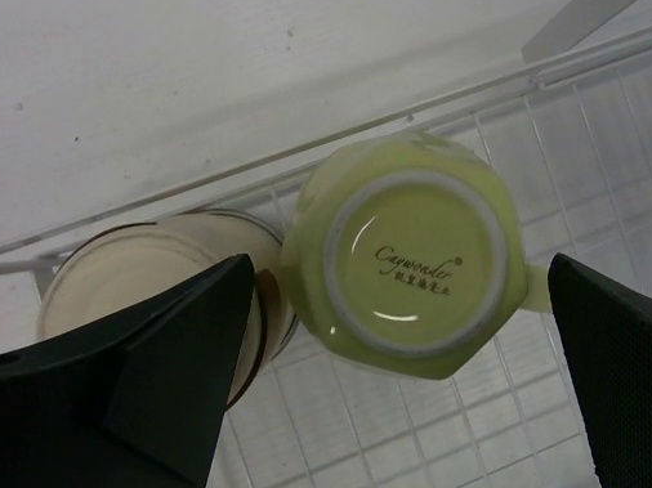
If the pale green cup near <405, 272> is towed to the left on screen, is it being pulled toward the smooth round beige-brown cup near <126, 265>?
Yes.

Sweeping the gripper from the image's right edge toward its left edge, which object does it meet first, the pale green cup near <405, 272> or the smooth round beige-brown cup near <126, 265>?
The pale green cup.

